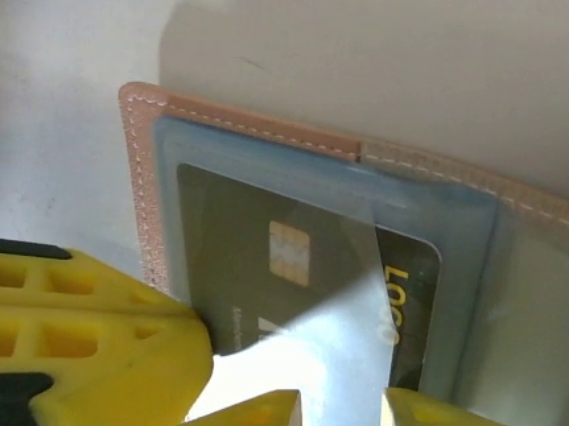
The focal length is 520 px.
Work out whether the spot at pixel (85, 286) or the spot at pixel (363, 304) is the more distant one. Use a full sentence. Of the spot at pixel (85, 286) and the spot at pixel (363, 304), the more remote from the camera is the spot at pixel (85, 286).
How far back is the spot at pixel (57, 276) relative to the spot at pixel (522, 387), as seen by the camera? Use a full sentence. In this image, the spot at pixel (57, 276) is behind the spot at pixel (522, 387) by roughly 3.5 centimeters.
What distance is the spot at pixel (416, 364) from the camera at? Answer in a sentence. The camera's distance to the spot at pixel (416, 364) comes out to 8.3 centimeters.
